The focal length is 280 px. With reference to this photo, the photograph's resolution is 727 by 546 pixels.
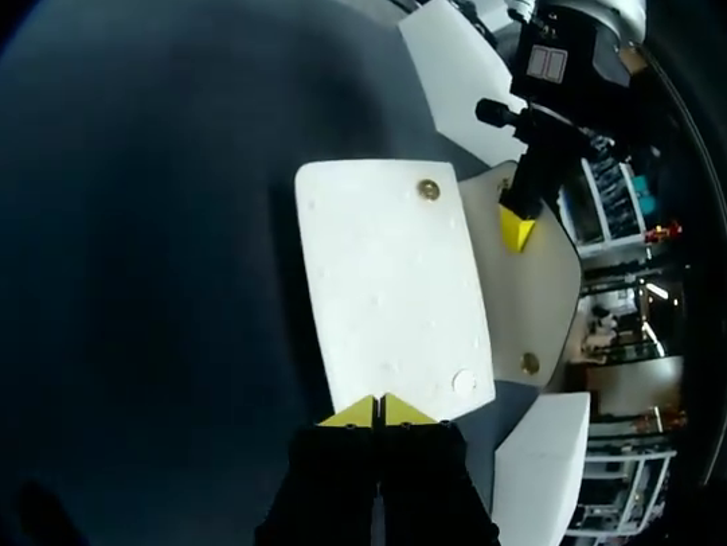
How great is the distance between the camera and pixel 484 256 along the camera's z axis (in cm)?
23.6

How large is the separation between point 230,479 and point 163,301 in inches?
5.22

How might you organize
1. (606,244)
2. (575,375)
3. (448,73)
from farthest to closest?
(575,375) > (606,244) > (448,73)

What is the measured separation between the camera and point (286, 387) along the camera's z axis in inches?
7.81

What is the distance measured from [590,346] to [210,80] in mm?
4035

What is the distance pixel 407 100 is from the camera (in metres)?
0.411

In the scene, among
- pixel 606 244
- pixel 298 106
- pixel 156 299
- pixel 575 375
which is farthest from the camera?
pixel 575 375

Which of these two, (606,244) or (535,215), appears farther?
(606,244)

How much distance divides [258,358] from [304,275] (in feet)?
0.252

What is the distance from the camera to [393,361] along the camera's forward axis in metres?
0.174

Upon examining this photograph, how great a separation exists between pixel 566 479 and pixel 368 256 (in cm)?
47.3

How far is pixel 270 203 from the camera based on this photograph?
222 mm

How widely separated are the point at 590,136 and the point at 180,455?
0.344 meters

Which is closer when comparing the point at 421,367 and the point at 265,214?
the point at 421,367

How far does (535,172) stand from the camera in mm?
164

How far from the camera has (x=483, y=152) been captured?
53.3 centimetres

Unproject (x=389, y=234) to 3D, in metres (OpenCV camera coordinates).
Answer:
(0.016, -0.025, 0.184)

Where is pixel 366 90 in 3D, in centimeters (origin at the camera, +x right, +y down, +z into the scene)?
(0.1, -25.6, 34.2)

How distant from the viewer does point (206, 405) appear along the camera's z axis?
0.512 feet

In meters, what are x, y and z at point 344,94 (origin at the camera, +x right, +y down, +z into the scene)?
(-0.026, -0.226, 0.311)

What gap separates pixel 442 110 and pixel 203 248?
454mm

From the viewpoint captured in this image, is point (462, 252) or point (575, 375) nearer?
point (462, 252)

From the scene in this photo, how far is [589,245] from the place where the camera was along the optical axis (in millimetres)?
1761
